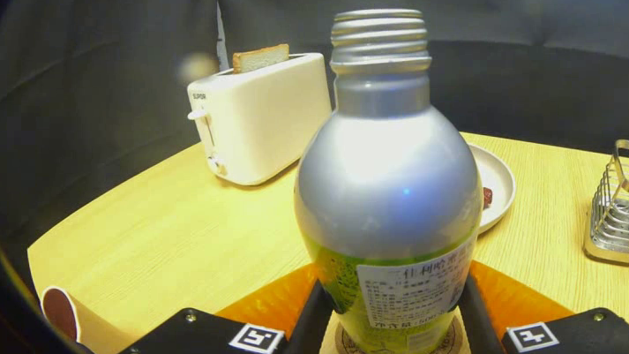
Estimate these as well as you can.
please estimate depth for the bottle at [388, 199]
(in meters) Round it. 0.07
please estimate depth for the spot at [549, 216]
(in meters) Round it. 0.23
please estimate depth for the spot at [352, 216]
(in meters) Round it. 0.08
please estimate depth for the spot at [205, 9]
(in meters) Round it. 0.76
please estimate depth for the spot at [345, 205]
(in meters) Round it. 0.08
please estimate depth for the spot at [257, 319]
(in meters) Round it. 0.10
